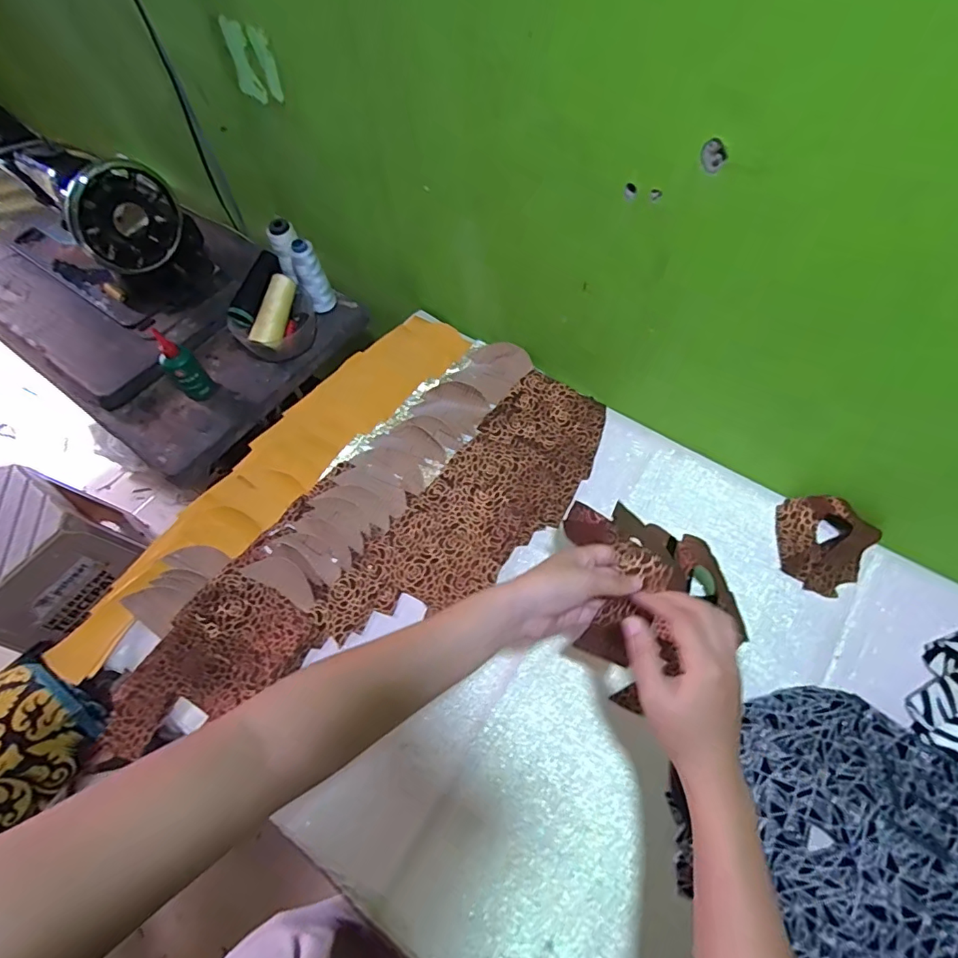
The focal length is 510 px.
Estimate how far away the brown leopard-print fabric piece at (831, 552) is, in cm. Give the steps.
Endpoints: (776, 537), (881, 537)
Actual size: about 11.7 cm
Apparent size = 881 - 776 = 105 px
Depth = focal length * actual size / apparent size = 510 * 11.7 / 105 = 56.8 cm
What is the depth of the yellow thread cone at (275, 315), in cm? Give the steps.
Endpoints: (290, 278), (262, 345)
Actual size: about 10.7 cm
Apparent size = sqrt((290 - 262)^2 + (345 - 278)^2) = 73 px
Depth = focal length * actual size / apparent size = 510 * 10.7 / 73 = 74.8 cm
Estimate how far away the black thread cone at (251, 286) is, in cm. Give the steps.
Endpoints: (273, 254), (234, 326)
Actual size: about 11.9 cm
Apparent size = sqrt((273 - 234)^2 + (326 - 254)^2) = 82 px
Depth = focal length * actual size / apparent size = 510 * 11.9 / 82 = 74.0 cm
